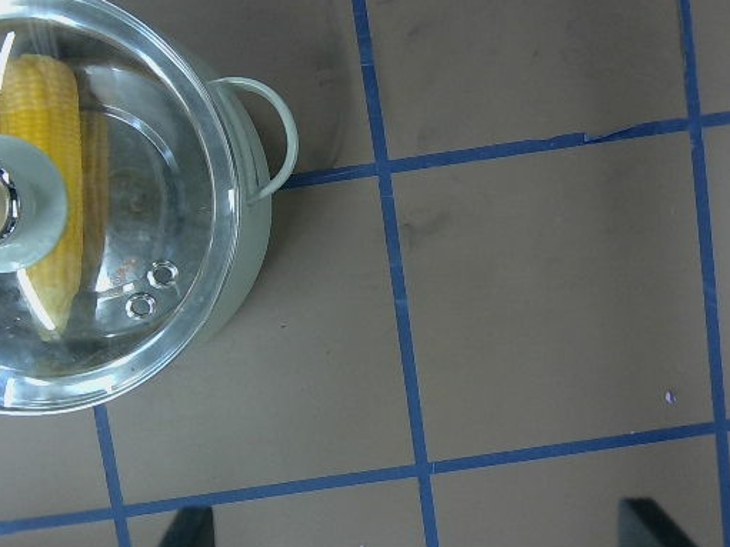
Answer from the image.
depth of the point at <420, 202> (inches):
19.6
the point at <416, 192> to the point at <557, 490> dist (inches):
10.3
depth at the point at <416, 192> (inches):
19.6
